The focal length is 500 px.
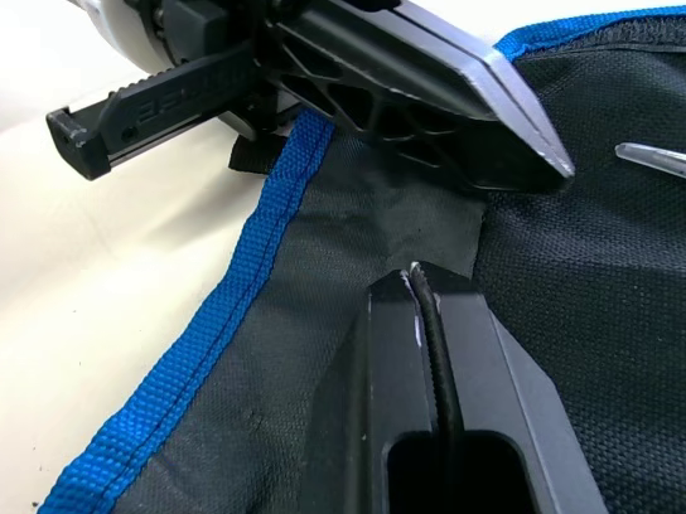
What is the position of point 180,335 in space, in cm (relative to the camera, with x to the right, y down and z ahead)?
(-3.3, 1.6, 10.3)

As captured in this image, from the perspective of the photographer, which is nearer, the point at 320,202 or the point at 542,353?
the point at 542,353

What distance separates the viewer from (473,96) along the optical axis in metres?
0.089

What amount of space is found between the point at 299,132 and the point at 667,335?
0.306ft

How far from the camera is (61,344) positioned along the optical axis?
0.110 meters

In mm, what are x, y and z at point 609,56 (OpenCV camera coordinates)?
(70, -52, 123)

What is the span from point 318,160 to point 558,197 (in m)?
0.058

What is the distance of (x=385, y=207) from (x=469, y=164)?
1.05 inches

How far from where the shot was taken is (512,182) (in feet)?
0.313

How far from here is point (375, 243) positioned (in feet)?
0.383

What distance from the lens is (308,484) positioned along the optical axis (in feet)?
0.195

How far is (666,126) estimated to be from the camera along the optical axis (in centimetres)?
11.4

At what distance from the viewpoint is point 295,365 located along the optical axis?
0.099 meters

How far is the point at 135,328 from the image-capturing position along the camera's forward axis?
107mm

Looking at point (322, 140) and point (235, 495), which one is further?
point (322, 140)

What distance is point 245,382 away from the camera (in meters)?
0.095

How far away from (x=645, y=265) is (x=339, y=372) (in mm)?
69

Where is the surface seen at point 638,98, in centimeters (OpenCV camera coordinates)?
(7.4, -3.9, 11.7)

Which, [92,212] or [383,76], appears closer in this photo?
[383,76]

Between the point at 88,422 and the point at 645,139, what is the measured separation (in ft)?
0.442

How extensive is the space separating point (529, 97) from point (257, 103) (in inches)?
2.55
